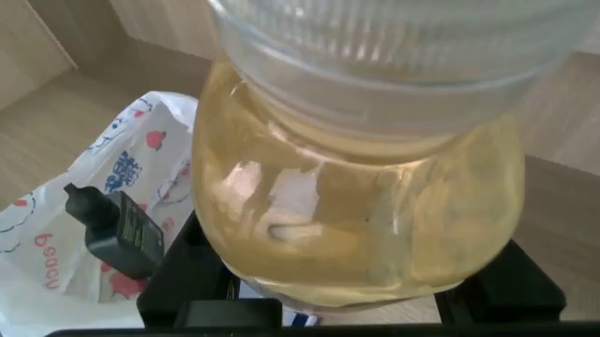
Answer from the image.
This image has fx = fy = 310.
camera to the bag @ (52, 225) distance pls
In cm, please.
About 34.6 cm from the camera.
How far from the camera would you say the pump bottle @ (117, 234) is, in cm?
Estimated at 29.7 cm.
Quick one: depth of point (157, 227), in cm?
39.2 cm or so.
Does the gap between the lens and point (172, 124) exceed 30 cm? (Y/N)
Y
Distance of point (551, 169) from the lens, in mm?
Close to 424 mm.
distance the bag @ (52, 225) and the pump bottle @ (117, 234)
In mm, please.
About 114 mm, straight-line.
